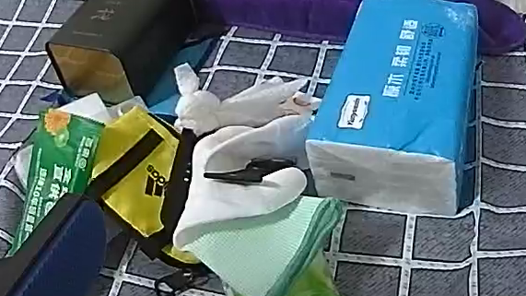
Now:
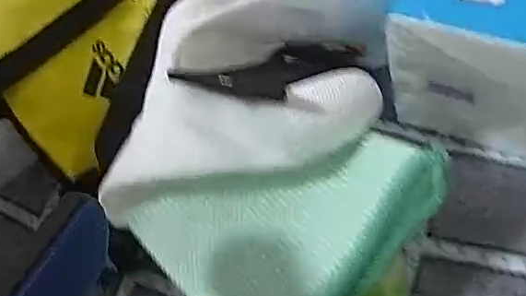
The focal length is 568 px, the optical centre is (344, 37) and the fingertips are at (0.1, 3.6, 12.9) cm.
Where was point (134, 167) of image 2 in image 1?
[190, 220]
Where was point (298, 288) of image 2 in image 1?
[275, 268]
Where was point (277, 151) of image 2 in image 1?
[260, 207]
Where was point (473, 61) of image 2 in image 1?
[352, 159]
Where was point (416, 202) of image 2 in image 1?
[326, 222]
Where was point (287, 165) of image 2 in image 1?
[265, 213]
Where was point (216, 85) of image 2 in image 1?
[227, 178]
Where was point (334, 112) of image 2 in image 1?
[285, 186]
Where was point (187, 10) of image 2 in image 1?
[205, 145]
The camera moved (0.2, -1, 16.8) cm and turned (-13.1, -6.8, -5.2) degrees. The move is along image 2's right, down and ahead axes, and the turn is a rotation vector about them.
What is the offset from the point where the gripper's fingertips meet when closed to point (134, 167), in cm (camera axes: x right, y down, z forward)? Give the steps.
Same point in image 1: (190, 220)
Lens distortion: significant, but it mostly cancels in the depth
Corrected for the turn = (190, 220) rotated by (13.1, 6.8, 5.2) degrees = (256, 71)
Shift in x = 256 − 134 = 122 px
Pixels from centre = 256 − 344 = -88 px
Depth = (focal length × move right − pixels from centre × move ahead) / shift = (568 × 0.2 − (-88) × 16.8) / 122 = (113.6 − (-1478.4)) / 122 = 1592 / 122 = 13.0 cm
Right of the camera ≈ -5.1 cm
Down from the camera ≈ 3.2 cm
Offset = (right, down, depth) − fingertips = (-5.1, 3.2, 13.0) − (0.1, 3.6, 12.9) = (-5.2, -0.4, 0.1) cm
Would the fingertips close on that exact spot? no
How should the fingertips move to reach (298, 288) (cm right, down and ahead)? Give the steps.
Same point in image 1: (275, 268)
Lens distortion: significant, but it mostly cancels in the depth
Corrected for the turn = (275, 268) rotated by (13.1, 6.8, 5.2) degrees = (332, 122)
Shift in y = 122 − 288 = -166 px
Pixels from centre = 122 − 37 = 85 px
Depth = (focal length × move down − pixels from centre × move ahead) / shift = (568 × (-1) − 85 × 16.8) / (-166) = (-568 − 1428) / (-166) = -1996 / (-166) = 12.0 cm
Right of the camera ≈ -1.1 cm
Down from the camera ≈ 5.7 cm
Offset = (right, down, depth) − fingertips = (-1.1, 5.7, 12.0) − (0.1, 3.6, 12.9) = (-1.2, 2.1, -0.9) cm
Would the fingertips close on that exact spot? maybe
